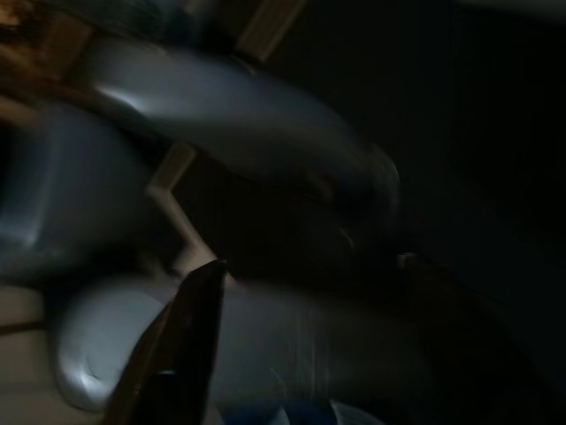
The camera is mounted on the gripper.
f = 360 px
1. Quick one: depth of the point at (445, 310), in cm? No need to be exact. Number only.
8
2. From this vantage point, how far off is the point at (203, 380), in cm? No need to be exact. Number only.
8
3. What's the spatial distance between the point at (445, 310) and the point at (203, 380), in cm? No need to be exact. Number only.
6
